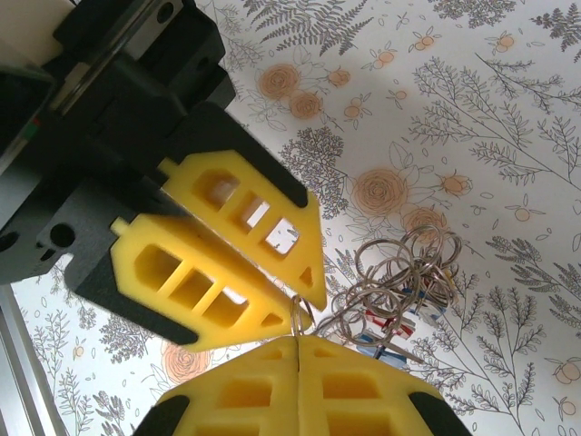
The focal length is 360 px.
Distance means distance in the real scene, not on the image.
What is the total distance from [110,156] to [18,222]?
27 mm

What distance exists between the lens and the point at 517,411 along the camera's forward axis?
0.208 meters

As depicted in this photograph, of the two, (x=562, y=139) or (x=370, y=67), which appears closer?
(x=562, y=139)

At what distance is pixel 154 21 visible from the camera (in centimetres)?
9.8

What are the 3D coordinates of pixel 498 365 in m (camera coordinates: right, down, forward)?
(0.128, 0.092, 0.218)

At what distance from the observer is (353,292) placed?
0.252m

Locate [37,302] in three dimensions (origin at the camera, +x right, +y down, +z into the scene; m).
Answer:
(-0.234, 0.078, 0.321)

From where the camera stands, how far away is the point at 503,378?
0.706 feet

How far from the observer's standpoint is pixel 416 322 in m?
0.238

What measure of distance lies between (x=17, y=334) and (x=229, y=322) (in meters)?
0.320

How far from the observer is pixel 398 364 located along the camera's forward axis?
23.2 cm

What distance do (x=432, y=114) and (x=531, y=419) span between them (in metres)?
0.217

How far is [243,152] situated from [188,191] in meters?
0.018

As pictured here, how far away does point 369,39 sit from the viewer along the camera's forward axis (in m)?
0.323

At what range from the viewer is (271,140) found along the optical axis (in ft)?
1.030

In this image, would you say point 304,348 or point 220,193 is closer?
point 304,348

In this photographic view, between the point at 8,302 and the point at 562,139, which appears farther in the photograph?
the point at 8,302

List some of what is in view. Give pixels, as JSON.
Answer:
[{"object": "keyring", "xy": [405, 268]}]
